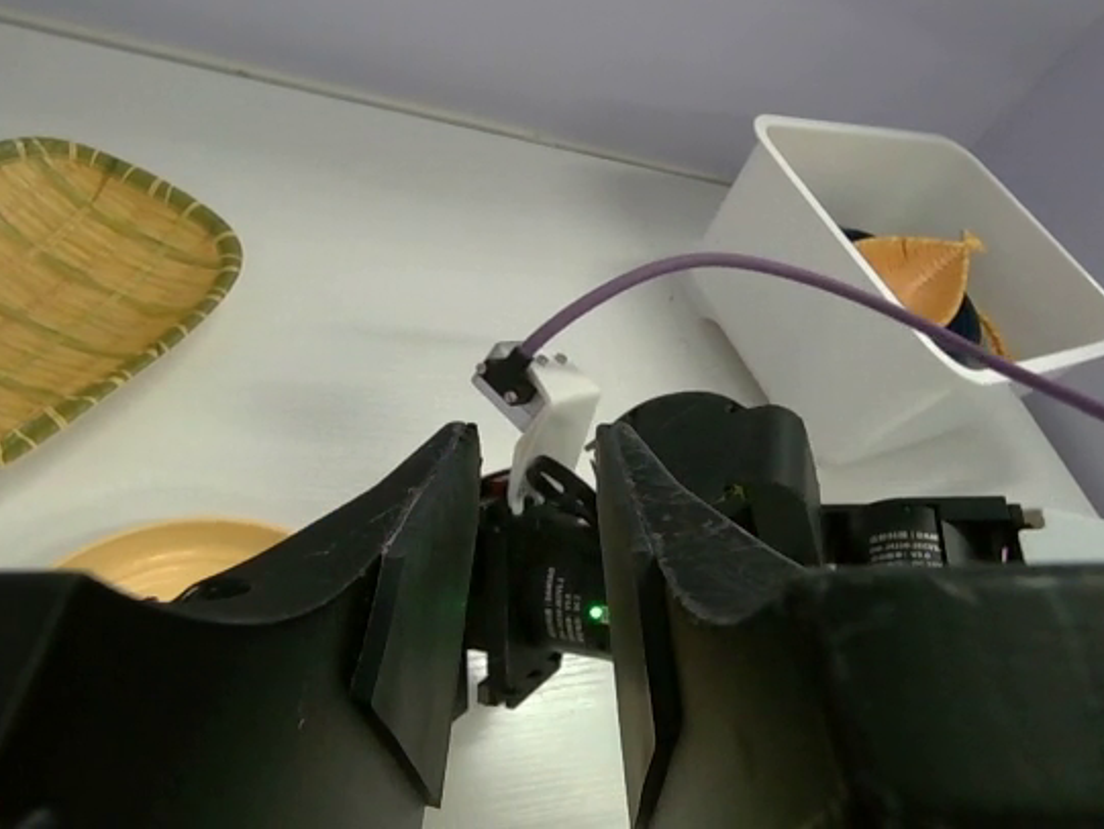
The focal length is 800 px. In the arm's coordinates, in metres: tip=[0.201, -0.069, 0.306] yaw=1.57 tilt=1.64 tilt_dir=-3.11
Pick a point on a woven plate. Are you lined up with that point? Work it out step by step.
Woven plate: pixel (62, 266)
Where the gripper would land if lowered vertically: (273, 814)
Gap right in the picture: about -0.187 m
Gap up in the picture: about 0.266 m
Picture right, in the arm's axes = (cos(yaw), sin(yaw)) = (cos(1.57), sin(1.57)) = (0.001, 1.000)
Picture up, in the arm's axes = (-sin(yaw), cos(yaw)) = (-1.000, 0.001)
Move = gap right * picture right + gap up * picture up = -0.187 * (0.001, 1.000) + 0.266 * (-1.000, 0.001) = (-0.266, -0.187) m
Target = tip + move = (0.201, -0.069) + (-0.266, -0.187) = (-0.065, -0.256) m
Distance to move = sqrt((-0.266)^2 + (-0.187)^2) = 0.325 m
Lined up (within 0.02 m)? 0.325 >= 0.02, so no
